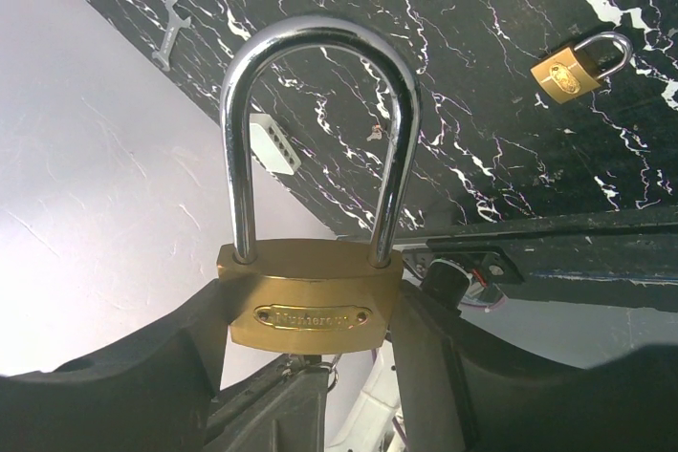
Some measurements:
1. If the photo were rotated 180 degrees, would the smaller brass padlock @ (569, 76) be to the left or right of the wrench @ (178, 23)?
left
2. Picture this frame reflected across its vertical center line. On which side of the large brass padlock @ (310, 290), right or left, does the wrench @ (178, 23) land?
right
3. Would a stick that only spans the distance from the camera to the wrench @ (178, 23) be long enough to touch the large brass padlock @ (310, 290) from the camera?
yes
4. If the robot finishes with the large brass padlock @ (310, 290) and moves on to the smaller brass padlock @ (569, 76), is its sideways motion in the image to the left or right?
right
